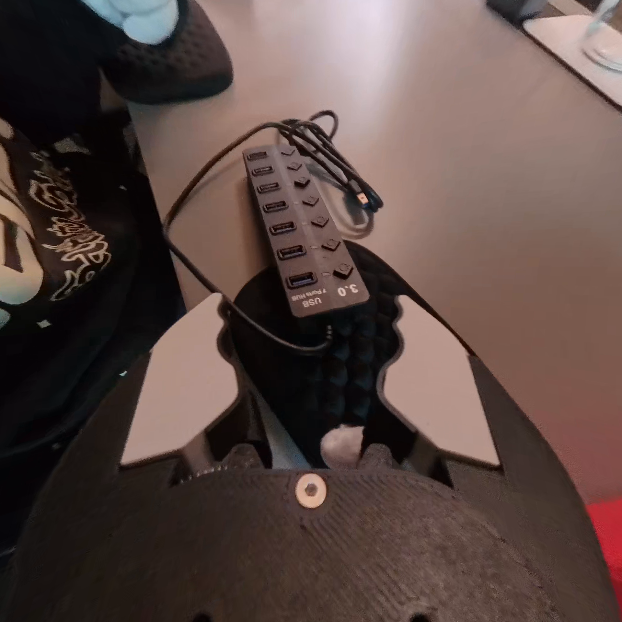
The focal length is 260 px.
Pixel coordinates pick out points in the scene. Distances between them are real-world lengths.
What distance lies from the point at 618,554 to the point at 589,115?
455 mm

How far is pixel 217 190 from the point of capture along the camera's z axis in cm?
22.7

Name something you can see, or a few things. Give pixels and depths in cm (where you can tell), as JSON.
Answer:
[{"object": "thin cable", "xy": [178, 203]}, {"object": "multi-port hub", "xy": [296, 229], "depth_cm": 17.0}, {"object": "bundled cable", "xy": [336, 168]}]

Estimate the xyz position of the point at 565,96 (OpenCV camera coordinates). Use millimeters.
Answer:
(329, -279, 338)

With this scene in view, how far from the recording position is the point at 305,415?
146 mm

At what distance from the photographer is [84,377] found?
20.7cm

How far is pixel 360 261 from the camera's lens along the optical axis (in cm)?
18.9

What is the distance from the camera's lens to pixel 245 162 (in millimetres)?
203

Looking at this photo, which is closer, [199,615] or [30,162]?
[199,615]

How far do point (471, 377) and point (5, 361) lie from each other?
26.2 cm

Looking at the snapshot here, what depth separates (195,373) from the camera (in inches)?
3.15

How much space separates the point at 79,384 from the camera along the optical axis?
0.205 metres

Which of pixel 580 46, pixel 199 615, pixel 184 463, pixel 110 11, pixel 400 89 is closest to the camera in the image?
pixel 199 615

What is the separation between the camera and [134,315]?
0.221 metres

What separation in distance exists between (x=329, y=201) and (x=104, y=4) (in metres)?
0.223

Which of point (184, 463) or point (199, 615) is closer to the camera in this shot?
point (199, 615)

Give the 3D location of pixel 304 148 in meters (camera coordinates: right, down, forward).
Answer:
(-0.006, -0.150, 0.240)

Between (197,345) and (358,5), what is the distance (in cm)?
55.5
